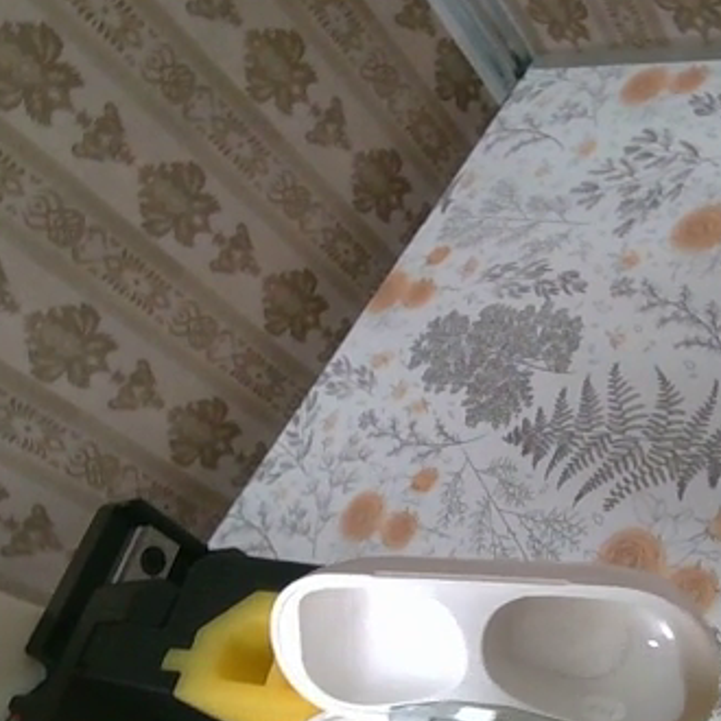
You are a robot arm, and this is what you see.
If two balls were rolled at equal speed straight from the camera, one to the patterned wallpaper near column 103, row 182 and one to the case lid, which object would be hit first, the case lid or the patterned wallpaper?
the case lid

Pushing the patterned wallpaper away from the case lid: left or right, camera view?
left

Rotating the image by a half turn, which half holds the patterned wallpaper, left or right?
right

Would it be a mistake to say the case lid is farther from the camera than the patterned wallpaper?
yes

